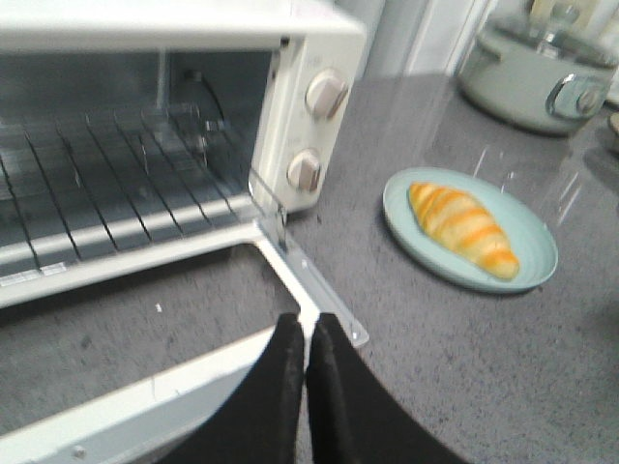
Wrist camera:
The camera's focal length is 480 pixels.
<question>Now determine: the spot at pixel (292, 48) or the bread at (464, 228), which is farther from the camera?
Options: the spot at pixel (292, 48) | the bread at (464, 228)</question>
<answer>the bread at (464, 228)</answer>
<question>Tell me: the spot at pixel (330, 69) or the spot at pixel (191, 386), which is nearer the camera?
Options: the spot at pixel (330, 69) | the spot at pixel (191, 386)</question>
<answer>the spot at pixel (191, 386)</answer>
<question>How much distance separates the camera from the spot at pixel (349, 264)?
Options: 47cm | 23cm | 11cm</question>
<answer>47cm</answer>
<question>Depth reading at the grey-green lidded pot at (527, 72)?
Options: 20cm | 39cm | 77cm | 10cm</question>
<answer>77cm</answer>
